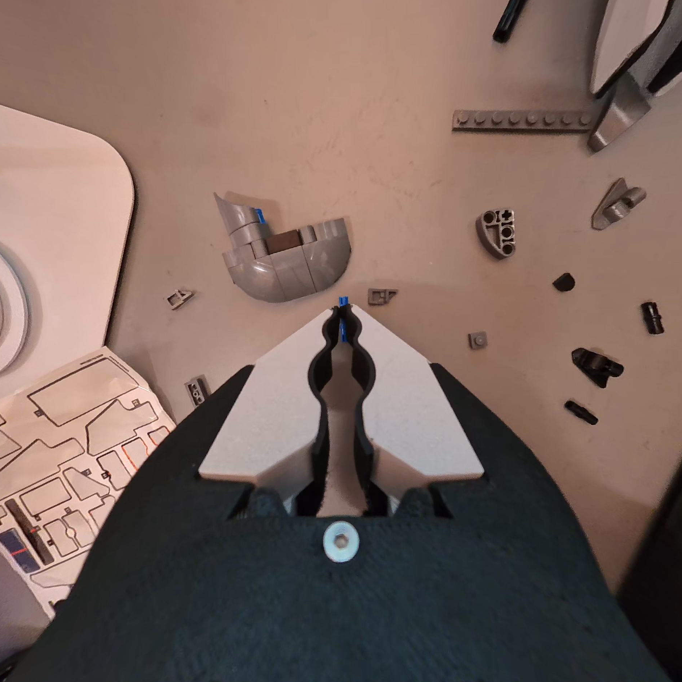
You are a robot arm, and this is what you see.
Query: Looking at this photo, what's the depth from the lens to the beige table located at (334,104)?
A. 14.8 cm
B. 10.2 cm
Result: A.
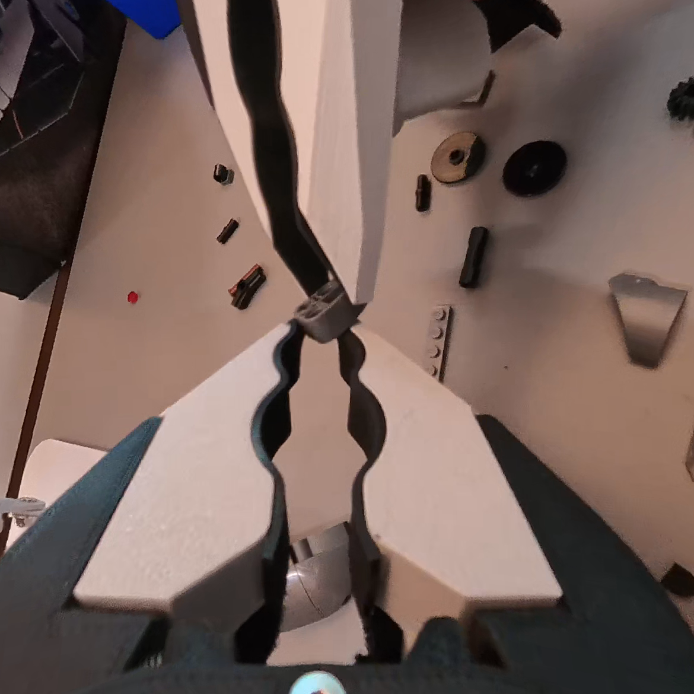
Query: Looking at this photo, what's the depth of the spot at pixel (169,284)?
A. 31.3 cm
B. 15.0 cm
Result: A.
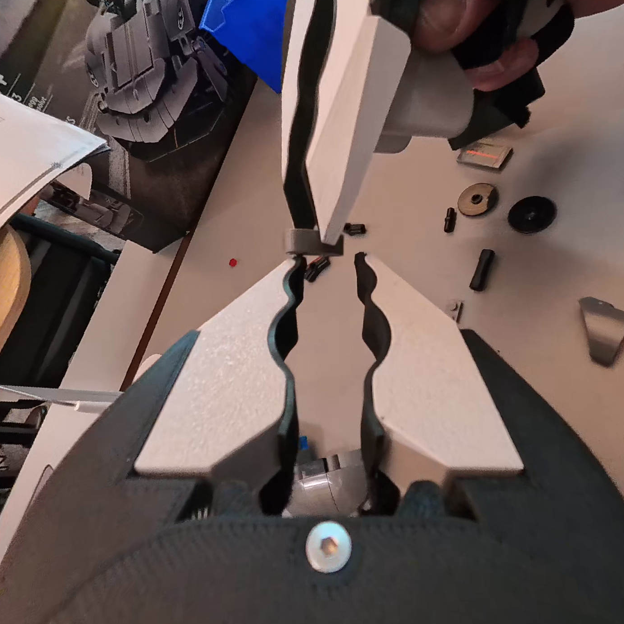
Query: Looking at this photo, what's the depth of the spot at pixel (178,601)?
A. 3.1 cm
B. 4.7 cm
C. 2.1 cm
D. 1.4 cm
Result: B.
